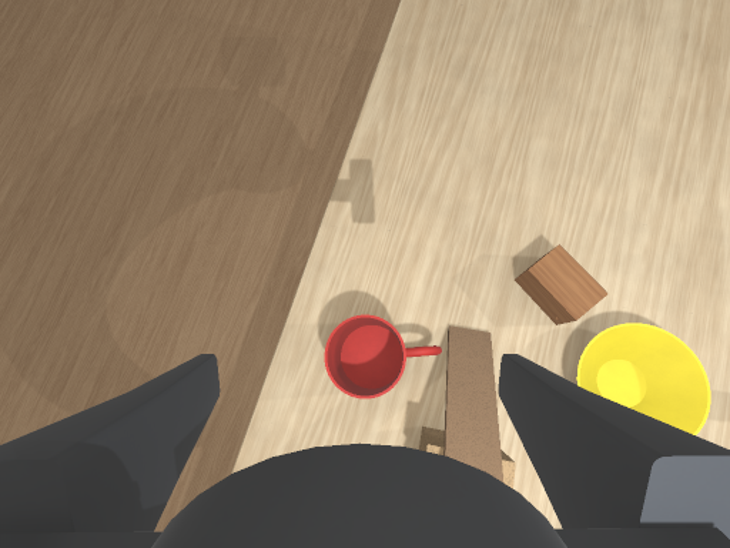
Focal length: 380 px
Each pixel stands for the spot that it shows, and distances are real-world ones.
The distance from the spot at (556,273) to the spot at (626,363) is 141 mm.
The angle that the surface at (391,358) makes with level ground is 0°.
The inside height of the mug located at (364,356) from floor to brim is 86 mm.
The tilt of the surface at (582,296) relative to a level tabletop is 0°.
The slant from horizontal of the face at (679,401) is 48°.
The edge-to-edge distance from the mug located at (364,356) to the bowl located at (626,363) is 145 mm.
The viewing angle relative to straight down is 14°.
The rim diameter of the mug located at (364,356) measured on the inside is 78 mm.
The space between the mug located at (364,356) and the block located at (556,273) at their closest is 130 mm.
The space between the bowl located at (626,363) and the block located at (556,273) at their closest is 27 mm.
